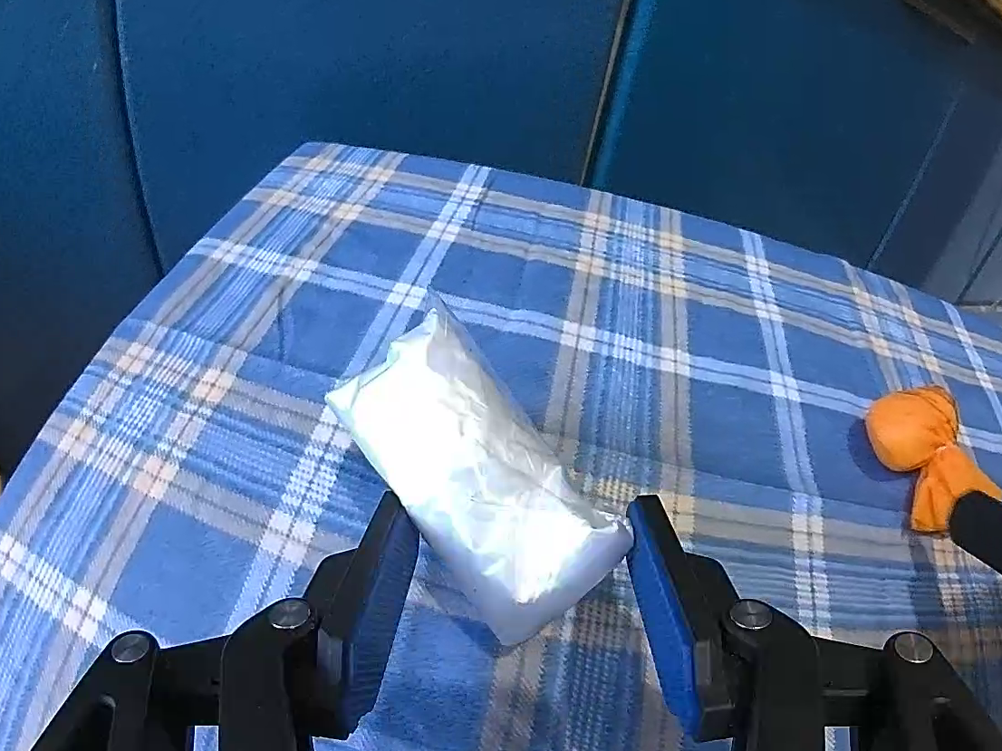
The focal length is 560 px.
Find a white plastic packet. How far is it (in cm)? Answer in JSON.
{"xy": [446, 436], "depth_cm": 11.1}
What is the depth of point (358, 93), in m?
0.362
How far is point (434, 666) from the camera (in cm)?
11.8
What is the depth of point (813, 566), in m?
0.150
